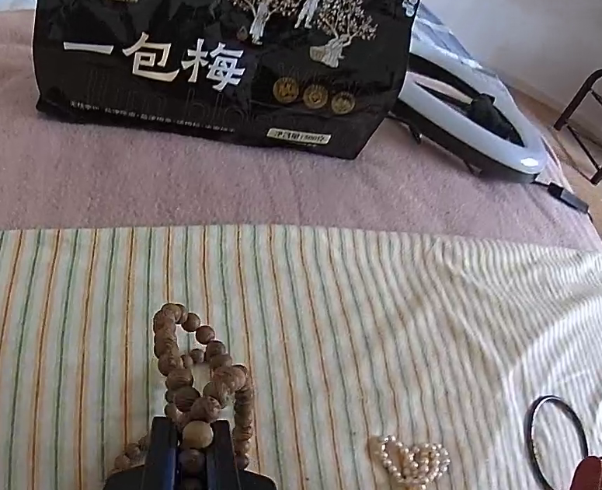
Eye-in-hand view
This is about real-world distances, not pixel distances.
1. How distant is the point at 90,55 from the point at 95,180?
0.079 m
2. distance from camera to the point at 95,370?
0.186 m
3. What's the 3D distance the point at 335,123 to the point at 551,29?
1.927 m
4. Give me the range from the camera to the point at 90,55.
0.253 m
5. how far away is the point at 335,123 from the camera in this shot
0.327 m
